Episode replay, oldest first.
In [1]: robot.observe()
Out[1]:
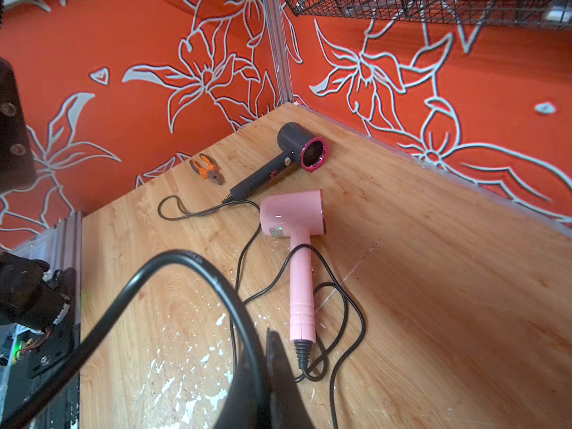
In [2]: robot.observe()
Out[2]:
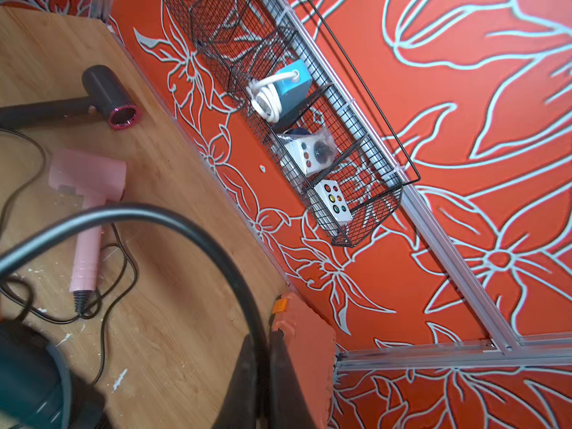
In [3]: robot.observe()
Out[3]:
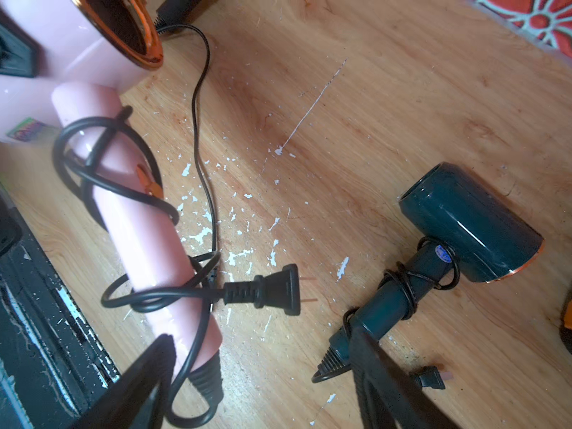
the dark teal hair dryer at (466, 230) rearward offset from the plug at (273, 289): 12.7 centimeters
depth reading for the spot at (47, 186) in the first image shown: 56.9 centimeters
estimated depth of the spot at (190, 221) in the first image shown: 53.4 centimeters
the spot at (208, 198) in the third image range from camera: 33.0 centimeters
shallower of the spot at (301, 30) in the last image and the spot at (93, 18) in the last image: The spot at (93, 18) in the last image
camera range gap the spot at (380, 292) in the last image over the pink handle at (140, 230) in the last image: 15.9 centimeters
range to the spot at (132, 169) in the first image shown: 67.3 centimeters
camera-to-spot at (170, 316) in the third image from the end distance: 39.5 centimeters
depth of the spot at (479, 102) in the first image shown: 41.8 centimeters
